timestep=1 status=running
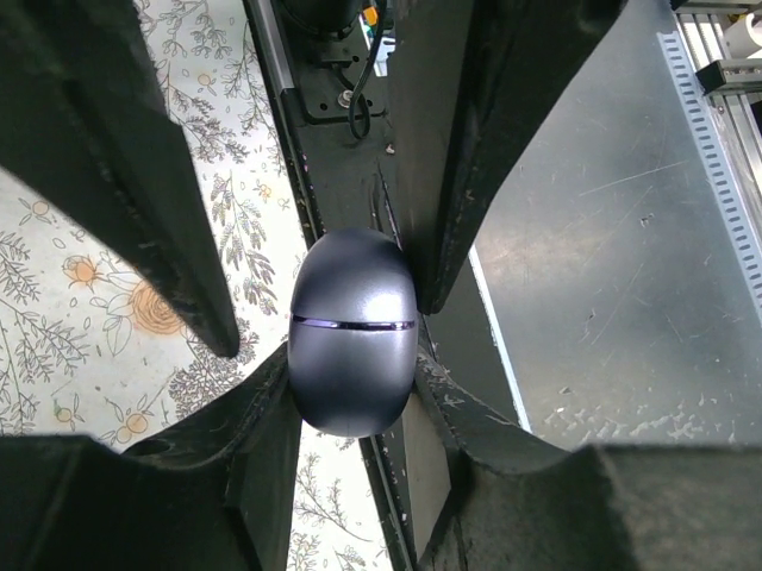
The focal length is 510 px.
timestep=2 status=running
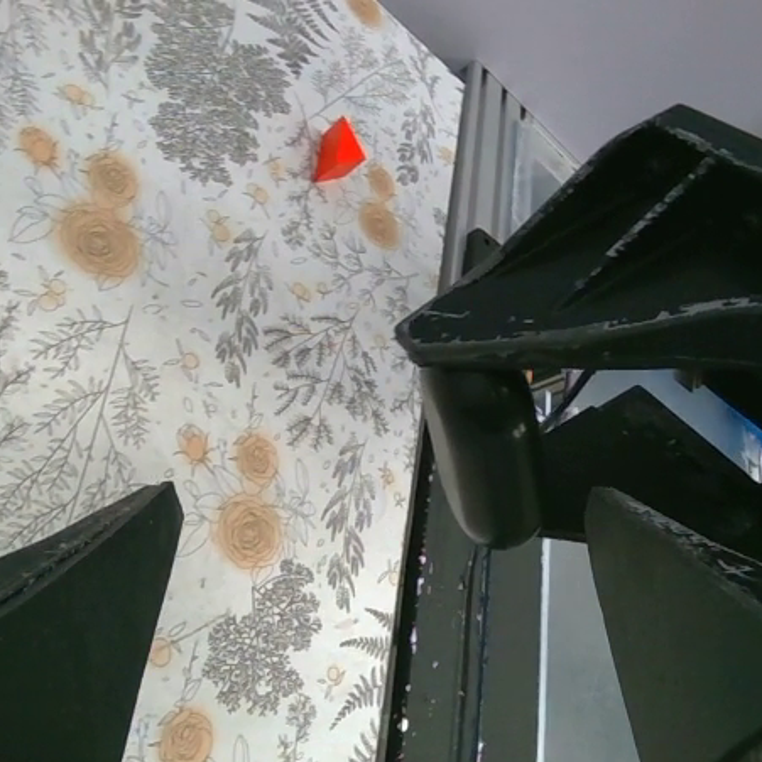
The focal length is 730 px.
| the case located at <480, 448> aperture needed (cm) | 3 |
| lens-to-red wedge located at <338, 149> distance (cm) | 50 |
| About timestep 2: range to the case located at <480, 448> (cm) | 17 |
